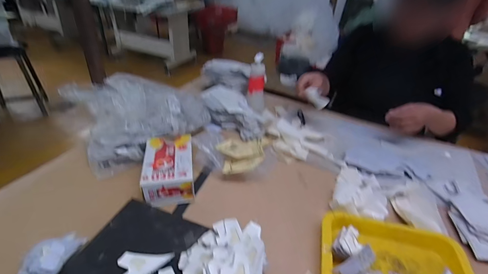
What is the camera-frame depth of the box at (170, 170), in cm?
63.1
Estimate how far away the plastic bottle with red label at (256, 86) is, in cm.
88.5
